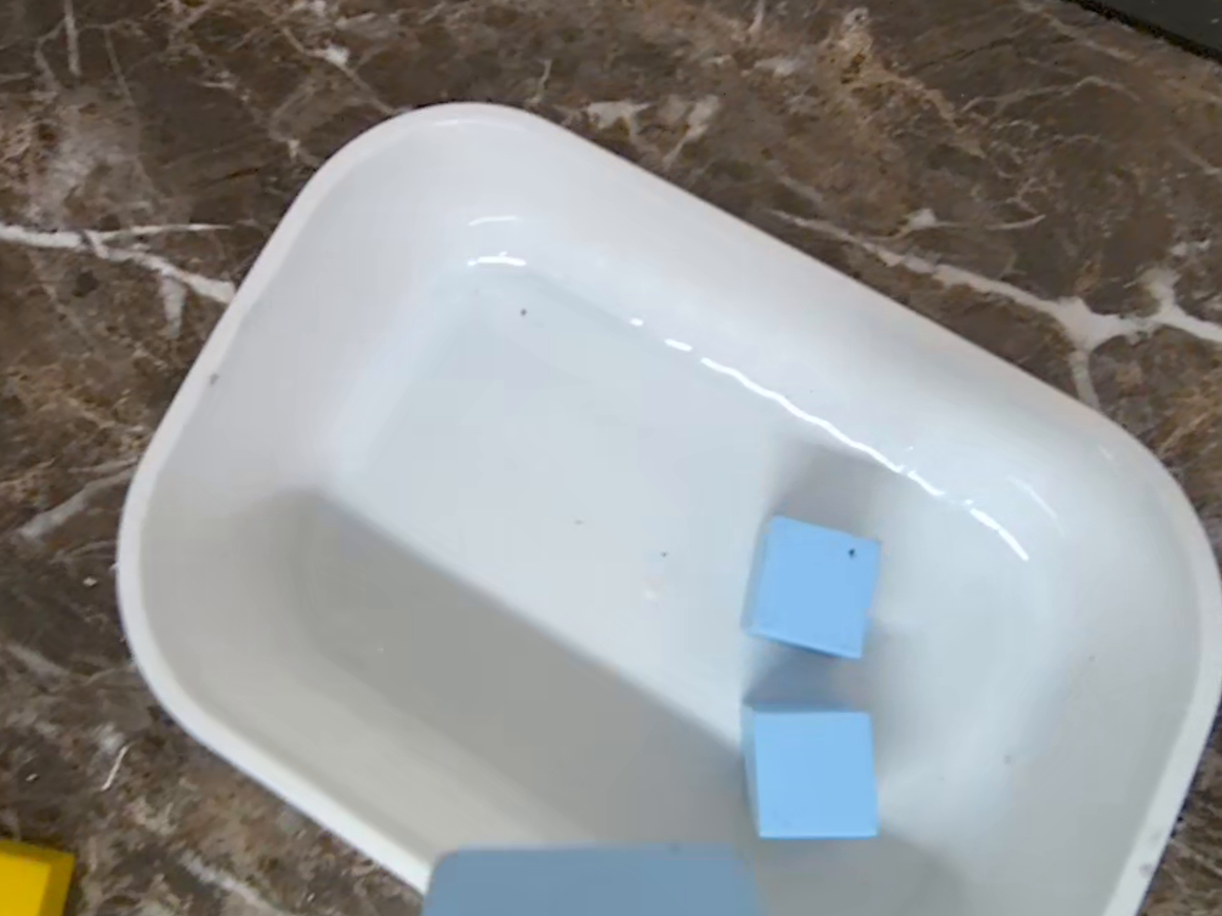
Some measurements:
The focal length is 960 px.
If I drew a straight line from the blue cube seen at (810, 749) to the white dish seen at (524, 378), how long would it be?
1. 22.4 cm
2. 13.0 cm
3. 38.6 cm
4. 7.6 cm
2. 13.0 cm
From this photo, how wide is the blue cube seen at (810, 749)?
1. 3.2 cm
2. 7.8 cm
3. 12.1 cm
4. 5.0 cm
1. 3.2 cm
Is it the blue cube seen at (810, 749) or the white dish seen at (524, 378) that's farther from the camera?
1. the white dish
2. the blue cube
1. the white dish
